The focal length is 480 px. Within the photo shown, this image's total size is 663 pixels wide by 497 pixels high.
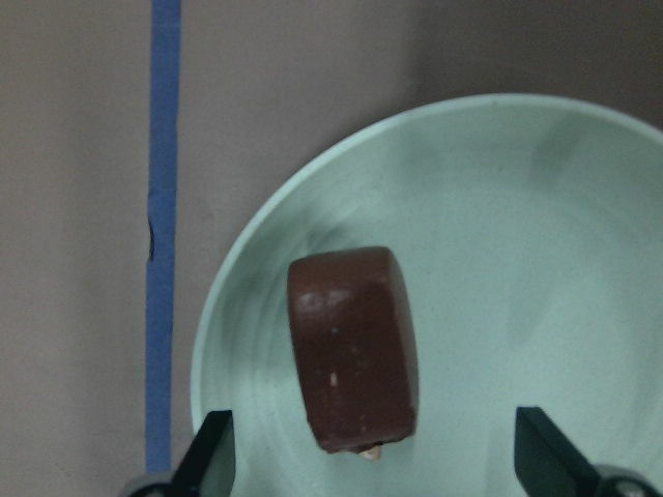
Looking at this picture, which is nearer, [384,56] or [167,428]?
[384,56]

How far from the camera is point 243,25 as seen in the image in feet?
0.523

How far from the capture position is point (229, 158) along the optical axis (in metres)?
0.169

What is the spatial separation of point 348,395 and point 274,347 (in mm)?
47

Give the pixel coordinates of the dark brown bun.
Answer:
[352,361]

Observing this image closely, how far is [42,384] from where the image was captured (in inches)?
7.40

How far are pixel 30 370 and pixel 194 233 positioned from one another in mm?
87

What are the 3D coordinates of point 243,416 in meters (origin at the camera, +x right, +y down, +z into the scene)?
(-0.034, 0.062, 0.176)

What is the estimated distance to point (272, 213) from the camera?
14.7 centimetres

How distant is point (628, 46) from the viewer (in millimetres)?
160

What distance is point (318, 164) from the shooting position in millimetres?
142

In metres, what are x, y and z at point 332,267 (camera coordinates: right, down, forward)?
(-0.001, 0.006, 0.138)

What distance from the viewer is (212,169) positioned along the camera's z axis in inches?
6.67

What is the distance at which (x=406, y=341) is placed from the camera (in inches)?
5.64

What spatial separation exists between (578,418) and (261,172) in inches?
6.02

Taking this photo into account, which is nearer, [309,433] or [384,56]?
[384,56]

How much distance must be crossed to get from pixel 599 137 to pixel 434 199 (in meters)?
0.053
